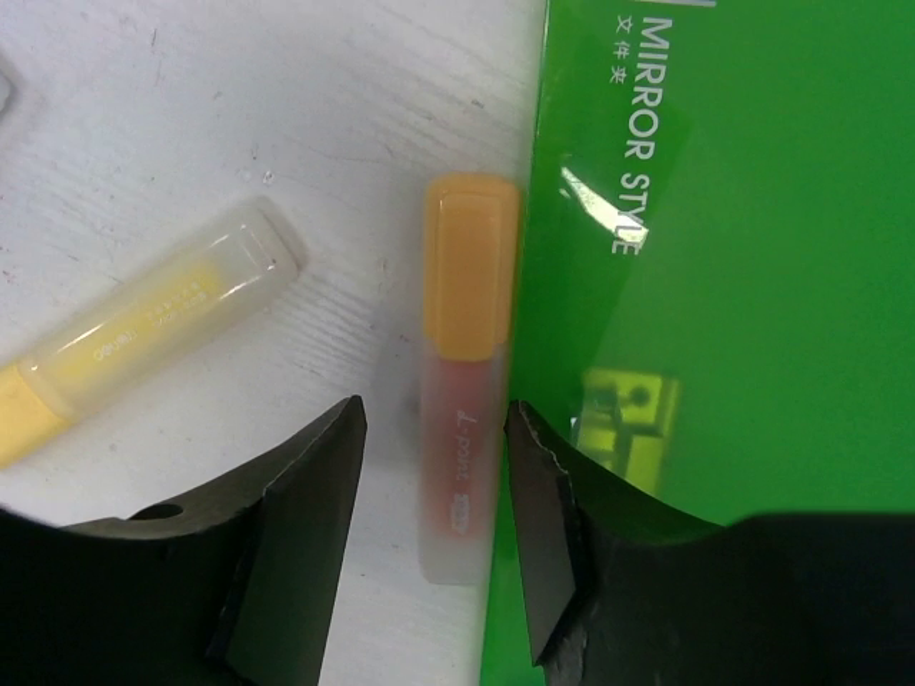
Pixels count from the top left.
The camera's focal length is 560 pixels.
Scanning upward from the bottom edge of the image, which of the glossy green plastic folder or the translucent pink barrel do you hit last?
Answer:
the glossy green plastic folder
Drawing a vertical divider line midway between the translucent pink barrel and the glossy green plastic folder, which side of it is the glossy green plastic folder on, left or right?
Answer:
right
Wiping the photo from its right edge toward its left edge, which gets reached sooner, the translucent pink barrel or the glossy green plastic folder?
Answer:
the glossy green plastic folder
